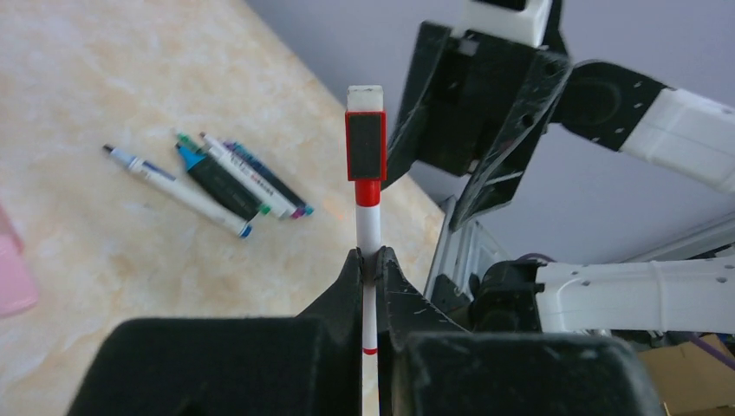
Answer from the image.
Between the spot at pixel x=674, y=356 and the spot at pixel x=311, y=252, the more distant from the lens is the spot at pixel x=674, y=356.
The camera sees the spot at pixel x=72, y=112 at a depth of 31 cm.
Of the spot at pixel x=519, y=192 and the spot at pixel x=691, y=352, the camera is closer to the spot at pixel x=519, y=192.
The spot at pixel x=407, y=176 sits 66 cm from the camera.
The distance from the camera to the spot at pixel x=622, y=42 is 52 cm.
The spot at pixel x=407, y=176 and the spot at pixel x=674, y=356 sit about 368 cm from each other.
